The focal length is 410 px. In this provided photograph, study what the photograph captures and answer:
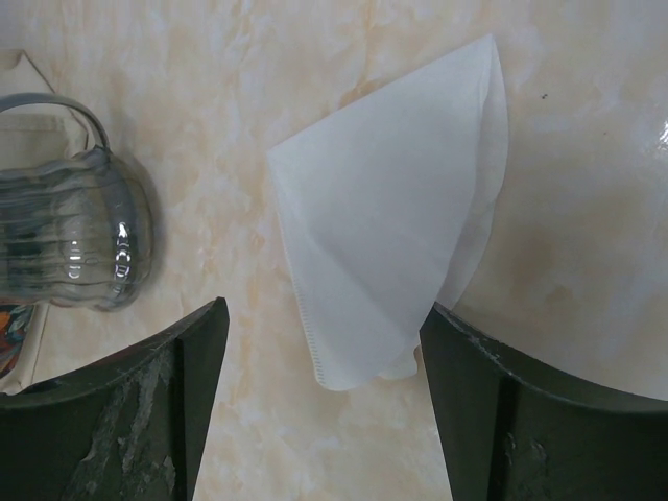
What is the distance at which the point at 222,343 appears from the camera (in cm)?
14.2

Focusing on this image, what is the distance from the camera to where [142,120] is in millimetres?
265

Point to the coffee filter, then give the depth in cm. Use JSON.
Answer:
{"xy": [391, 261], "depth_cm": 16.3}

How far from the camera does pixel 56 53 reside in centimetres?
33.2

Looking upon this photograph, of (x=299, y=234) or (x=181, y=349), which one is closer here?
(x=181, y=349)

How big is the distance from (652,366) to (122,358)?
142mm

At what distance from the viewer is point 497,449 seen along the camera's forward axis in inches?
3.28

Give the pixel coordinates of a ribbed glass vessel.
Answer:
(74, 230)

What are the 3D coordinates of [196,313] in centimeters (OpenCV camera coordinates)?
(-4.3, 1.9, 12.7)

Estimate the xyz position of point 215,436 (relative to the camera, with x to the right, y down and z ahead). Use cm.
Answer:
(-7.3, 11.3, 25.2)

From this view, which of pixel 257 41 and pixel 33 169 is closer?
pixel 257 41

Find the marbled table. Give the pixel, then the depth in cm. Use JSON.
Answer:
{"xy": [585, 136], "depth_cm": 12.1}

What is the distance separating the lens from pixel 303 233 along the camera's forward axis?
189 mm

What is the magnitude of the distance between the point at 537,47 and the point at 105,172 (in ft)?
0.750

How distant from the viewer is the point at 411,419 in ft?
0.548

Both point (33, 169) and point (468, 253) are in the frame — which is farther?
point (33, 169)

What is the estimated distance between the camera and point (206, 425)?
0.124m

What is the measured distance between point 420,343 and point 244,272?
10.4 cm

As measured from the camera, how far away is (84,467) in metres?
0.063

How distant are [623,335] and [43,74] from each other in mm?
447
